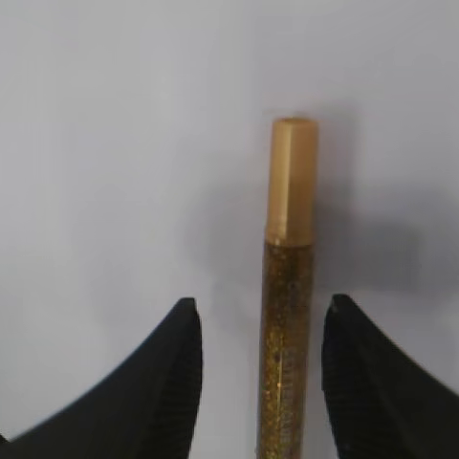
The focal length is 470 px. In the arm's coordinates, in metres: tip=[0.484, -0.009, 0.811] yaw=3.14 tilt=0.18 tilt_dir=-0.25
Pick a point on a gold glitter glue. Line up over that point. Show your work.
Gold glitter glue: pixel (286, 345)
Going straight down, the gripper lands at: (264, 293)
Offset right in the image ≈ 0.007 m
Offset up in the image ≈ -0.015 m
Image right, in the arm's axes = (cos(yaw), sin(yaw)) = (cos(3.14), sin(3.14)) = (-1.000, 0.002)
Image up, in the arm's axes = (-sin(yaw), cos(yaw)) = (-0.002, -1.000)
Move = offset right × image right + offset up × image up = 0.007 × (-1.000, 0.002) + (-0.015) × (-0.002, -1.000) = (-0.007, 0.015) m
New position = tip + move = (0.484, -0.009) + (-0.007, 0.015) = (0.477, 0.006) m
Length of the move = √((-0.007)² + 0.015²) = 0.017 m
Lined up before the move (within 0.02 m)? 0.017 < 0.02, so yes
